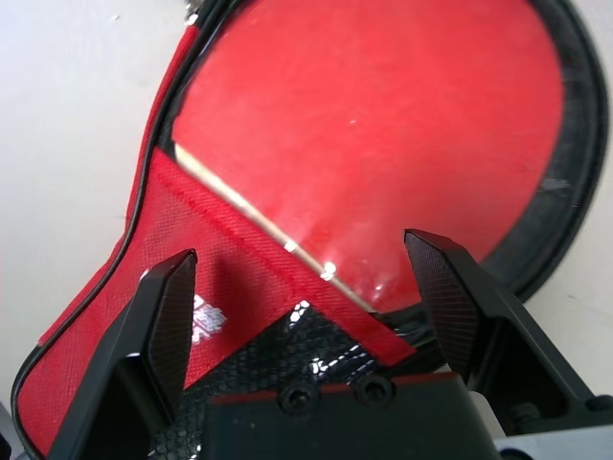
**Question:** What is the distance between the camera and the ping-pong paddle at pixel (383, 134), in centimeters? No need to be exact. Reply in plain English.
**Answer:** The range from the camera to the ping-pong paddle at pixel (383, 134) is 17 cm.

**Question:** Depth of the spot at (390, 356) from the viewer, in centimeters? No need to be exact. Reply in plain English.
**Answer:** The camera sees the spot at (390, 356) at a depth of 16 cm.

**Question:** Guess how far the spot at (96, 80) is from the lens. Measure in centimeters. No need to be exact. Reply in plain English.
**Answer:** The camera is separated from the spot at (96, 80) by 18 cm.

